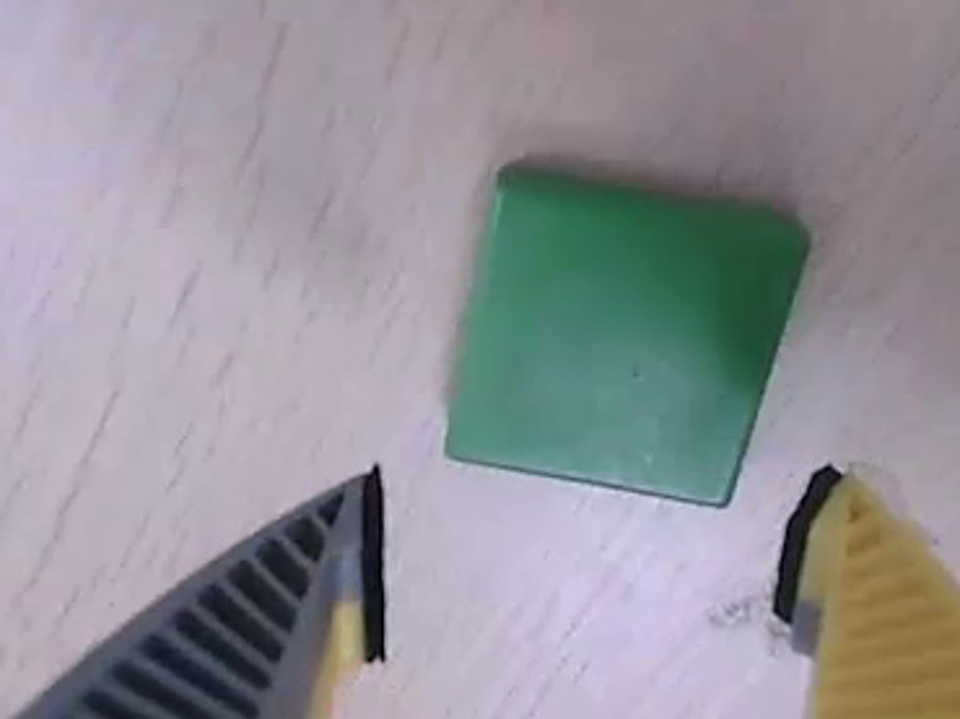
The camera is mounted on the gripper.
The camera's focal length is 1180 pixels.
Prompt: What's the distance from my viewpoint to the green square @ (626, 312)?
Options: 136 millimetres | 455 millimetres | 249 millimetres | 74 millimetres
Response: 136 millimetres

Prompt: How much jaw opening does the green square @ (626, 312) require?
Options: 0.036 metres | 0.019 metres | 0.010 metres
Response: 0.036 metres

